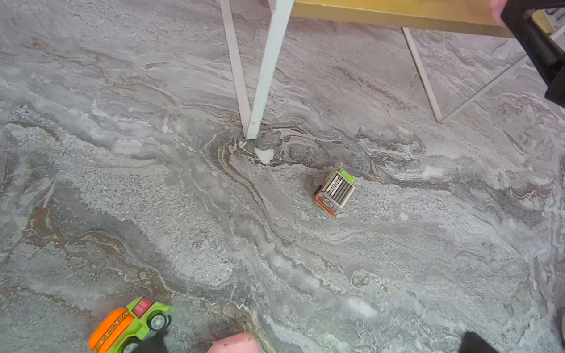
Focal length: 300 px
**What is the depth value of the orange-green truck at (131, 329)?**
roughly 228 millimetres

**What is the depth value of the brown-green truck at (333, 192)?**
roughly 295 millimetres

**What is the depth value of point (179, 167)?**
roughly 305 millimetres

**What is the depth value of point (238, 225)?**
roughly 299 millimetres

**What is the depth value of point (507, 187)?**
roughly 410 millimetres

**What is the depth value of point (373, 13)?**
roughly 213 millimetres

